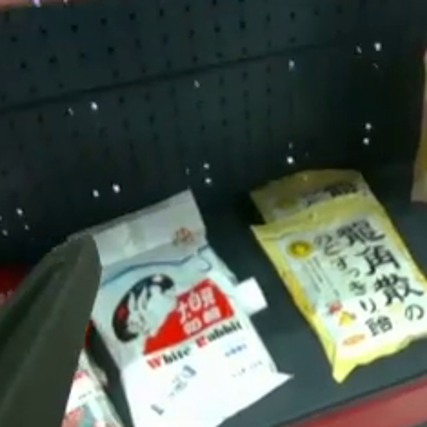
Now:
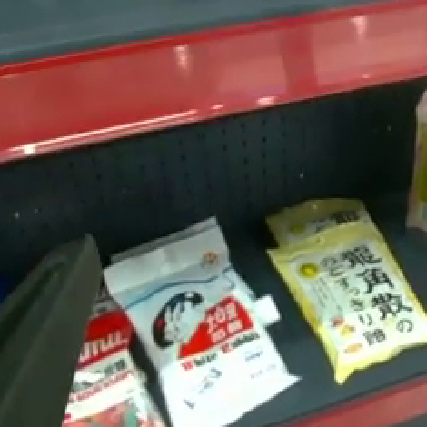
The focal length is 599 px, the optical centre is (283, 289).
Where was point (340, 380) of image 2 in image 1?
[339, 378]
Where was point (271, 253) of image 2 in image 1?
[256, 230]
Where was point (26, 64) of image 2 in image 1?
out of view
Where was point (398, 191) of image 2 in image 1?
[401, 161]
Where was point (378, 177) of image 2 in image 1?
[378, 143]
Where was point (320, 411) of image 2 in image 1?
[316, 415]
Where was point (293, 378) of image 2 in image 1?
[283, 377]
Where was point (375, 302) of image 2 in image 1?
[378, 285]
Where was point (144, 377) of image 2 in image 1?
[103, 377]
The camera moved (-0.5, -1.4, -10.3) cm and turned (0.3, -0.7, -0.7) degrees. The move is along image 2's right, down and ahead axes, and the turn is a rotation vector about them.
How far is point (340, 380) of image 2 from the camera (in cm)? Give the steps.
Same point in image 1: (339, 378)
Lens distortion: small
Without the rotation = (339, 378) rotated by (-0.3, 0.7, 0.7) degrees = (345, 382)
Disparity in x = 345 − 340 = 5 px, too small to triangulate
Depth ≈ 62.5 cm
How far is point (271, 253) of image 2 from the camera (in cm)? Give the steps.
Same point in image 1: (256, 230)
Lens distortion: small
Without the rotation = (256, 230) rotated by (-0.3, 0.7, 0.7) degrees = (264, 233)
Disparity in y = 233 − 253 = -20 px
Pixels from centre = 233 − 289 = -56 px
Depth = (focal length × move down − pixels from centre × move ahead) ÷ disparity = (599 × (-1.4) − (-56) × (-10.3)) ÷ (-20) = (-838.6 − 576.8) ÷ (-20) = -1415.4 ÷ (-20) = 70.8 cm
